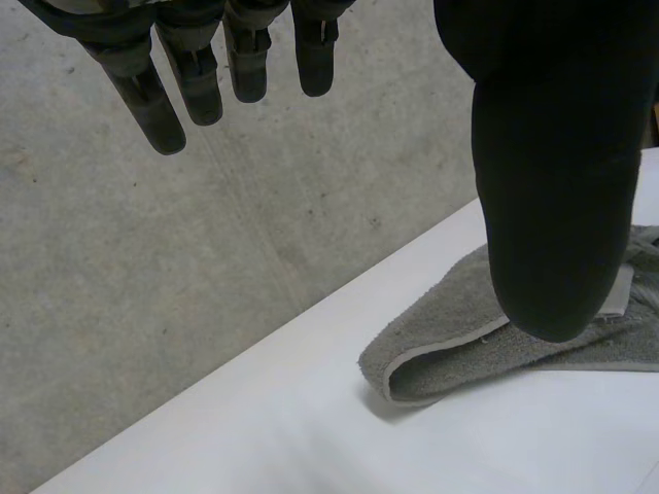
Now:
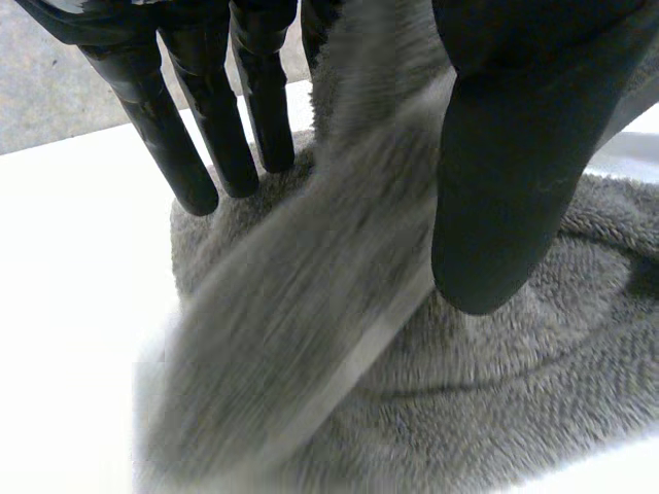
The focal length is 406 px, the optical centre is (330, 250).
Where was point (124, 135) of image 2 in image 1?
[231, 378]
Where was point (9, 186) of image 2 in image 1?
[150, 469]
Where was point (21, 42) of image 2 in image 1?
[139, 325]
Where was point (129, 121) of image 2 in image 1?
[229, 359]
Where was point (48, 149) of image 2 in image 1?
[170, 411]
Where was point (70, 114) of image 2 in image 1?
[181, 370]
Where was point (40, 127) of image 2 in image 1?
[158, 389]
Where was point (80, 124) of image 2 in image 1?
[190, 375]
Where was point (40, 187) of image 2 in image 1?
[178, 465]
